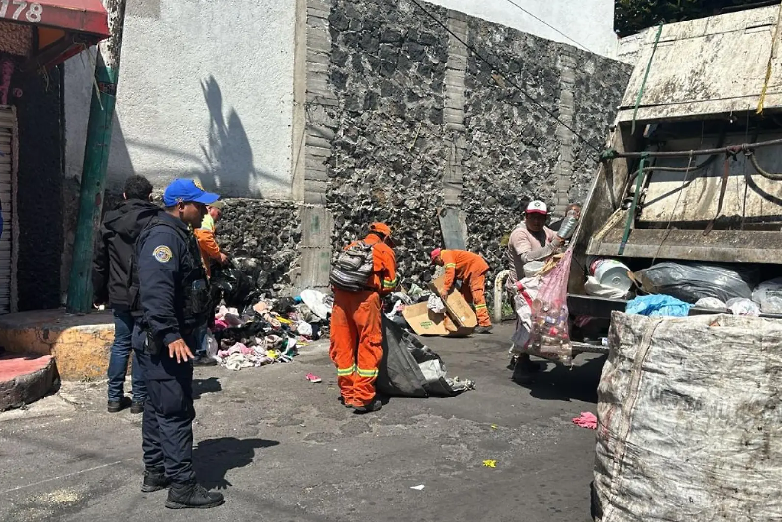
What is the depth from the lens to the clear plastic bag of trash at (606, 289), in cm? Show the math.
Opposite edges: (585, 282), (627, 298)
Real size across the view ~ 33.8 cm
Apparent size = sqrt((627 - 585)**2 + (298 - 282)**2) = 45 px
Focal length ~ 760 px
Distance = focal length * real size / apparent size = 760 * 33.8 / 45 = 570.8 cm
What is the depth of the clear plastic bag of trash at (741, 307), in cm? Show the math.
Opposite edges: (726, 305), (759, 308)
Real size across the view ~ 19.1 cm
Apparent size = sqrt((759 - 726)**2 + (308 - 305)**2) = 33 px
Distance = focal length * real size / apparent size = 760 * 19.1 / 33 = 439.9 cm
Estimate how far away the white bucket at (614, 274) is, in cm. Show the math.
Opposite edges: (589, 270), (632, 280)
Real size across the view ~ 33.1 cm
Apparent size = sqrt((632 - 589)**2 + (280 - 270)**2) = 44 px
Distance = focal length * real size / apparent size = 760 * 33.1 / 44 = 571.7 cm
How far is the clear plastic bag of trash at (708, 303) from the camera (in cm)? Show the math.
Opposite edges: (695, 303), (727, 306)
Real size across the view ~ 21.1 cm
Apparent size = sqrt((727 - 695)**2 + (306 - 303)**2) = 32 px
Distance = focal length * real size / apparent size = 760 * 21.1 / 32 = 501.1 cm
